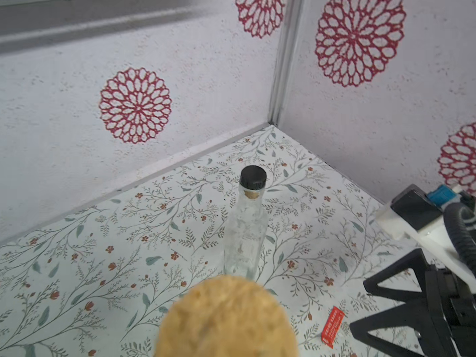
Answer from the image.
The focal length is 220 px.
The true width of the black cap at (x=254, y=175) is 28 mm.
